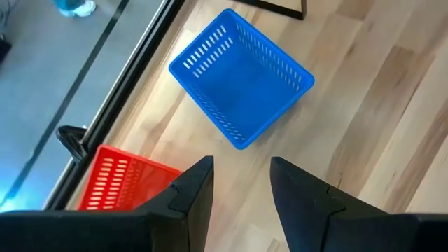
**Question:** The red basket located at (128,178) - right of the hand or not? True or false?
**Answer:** false

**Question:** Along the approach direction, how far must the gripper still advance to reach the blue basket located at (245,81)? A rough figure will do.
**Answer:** 23cm

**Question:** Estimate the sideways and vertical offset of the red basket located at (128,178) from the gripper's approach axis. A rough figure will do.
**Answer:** left 16cm and down 14cm

